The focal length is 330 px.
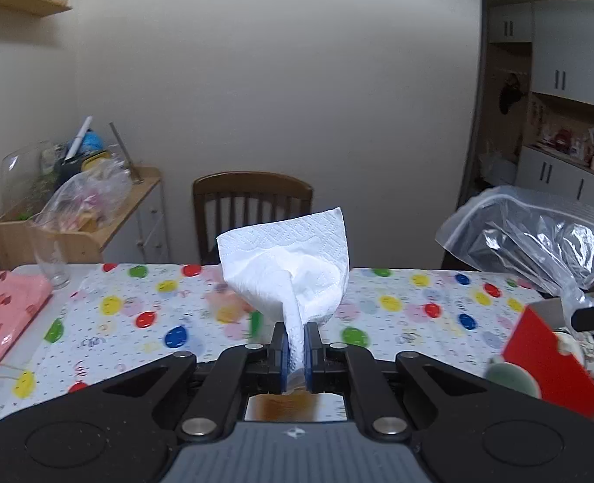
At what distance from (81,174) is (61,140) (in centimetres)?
35.2

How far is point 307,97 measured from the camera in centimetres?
110.6

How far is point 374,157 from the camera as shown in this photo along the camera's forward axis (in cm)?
124.0

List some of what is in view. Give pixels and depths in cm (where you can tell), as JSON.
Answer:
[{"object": "red box", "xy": [545, 362], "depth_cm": 33.3}, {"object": "wooden chair", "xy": [252, 205], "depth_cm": 125.1}, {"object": "drinking glass", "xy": [52, 263]}, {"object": "white paper napkin", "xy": [289, 263], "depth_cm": 17.9}, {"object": "dotted tablecloth", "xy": [406, 311], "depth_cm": 54.6}]

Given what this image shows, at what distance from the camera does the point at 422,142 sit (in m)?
1.23

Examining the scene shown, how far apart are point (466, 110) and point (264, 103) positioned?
33.52 inches

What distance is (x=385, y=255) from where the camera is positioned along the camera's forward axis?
57.00 inches

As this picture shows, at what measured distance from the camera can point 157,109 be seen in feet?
3.41

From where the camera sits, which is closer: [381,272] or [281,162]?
[381,272]

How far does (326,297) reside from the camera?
0.17m

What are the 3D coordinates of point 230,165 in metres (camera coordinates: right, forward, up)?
(-0.248, 1.179, 0.285)

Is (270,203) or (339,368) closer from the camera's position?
(339,368)

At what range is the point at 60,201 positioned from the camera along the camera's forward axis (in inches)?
25.42

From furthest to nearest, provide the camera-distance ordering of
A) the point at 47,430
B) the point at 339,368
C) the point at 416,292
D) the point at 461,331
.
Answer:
the point at 416,292 → the point at 461,331 → the point at 339,368 → the point at 47,430

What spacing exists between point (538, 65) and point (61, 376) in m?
3.04

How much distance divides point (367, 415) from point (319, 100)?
1.19 metres

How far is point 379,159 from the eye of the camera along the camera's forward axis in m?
1.25

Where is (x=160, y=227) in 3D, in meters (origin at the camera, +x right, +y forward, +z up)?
(-0.514, 1.162, 0.054)
